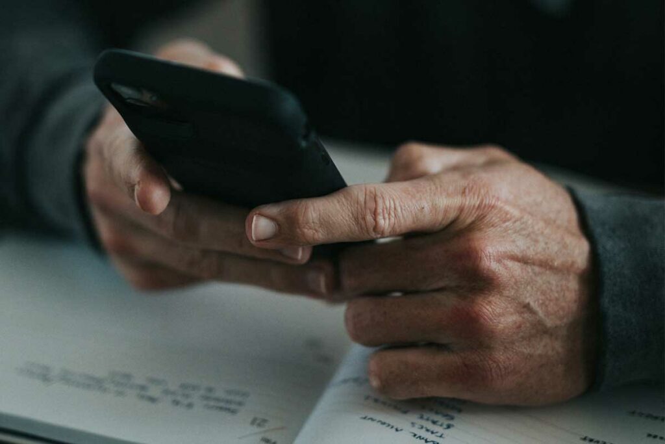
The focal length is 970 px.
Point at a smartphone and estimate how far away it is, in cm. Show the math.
Pixel: (218, 129)
Edge pixels: (94, 69), (341, 187)
Size in the image = √((341 − 94)² + (187 − 69)²) = 274 px
Real size ≈ 11.8 cm
Depth = focal length × real size / size in the image = 970 × 11.8 / 274 = 41.8 cm
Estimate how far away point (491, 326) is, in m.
0.460
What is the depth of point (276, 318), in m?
0.577
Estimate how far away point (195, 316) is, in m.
0.582
